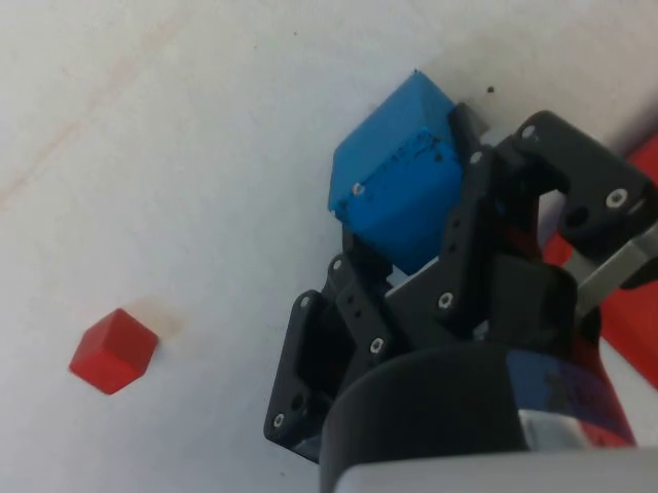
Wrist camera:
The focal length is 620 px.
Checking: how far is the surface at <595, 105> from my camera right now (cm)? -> 25.5
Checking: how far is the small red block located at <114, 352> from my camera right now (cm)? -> 32.5
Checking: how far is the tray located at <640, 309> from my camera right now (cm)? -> 31.8
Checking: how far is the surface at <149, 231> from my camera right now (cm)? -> 30.8
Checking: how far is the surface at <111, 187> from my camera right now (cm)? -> 29.4
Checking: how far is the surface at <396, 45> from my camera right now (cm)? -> 24.5
